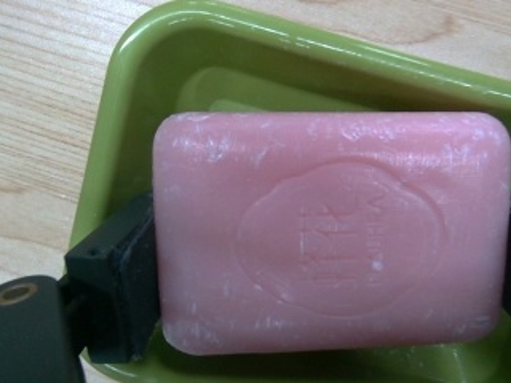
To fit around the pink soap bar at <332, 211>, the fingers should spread forty-seven millimetres.
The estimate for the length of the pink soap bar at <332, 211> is seventy-one millimetres.
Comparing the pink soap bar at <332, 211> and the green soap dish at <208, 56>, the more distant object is the green soap dish.
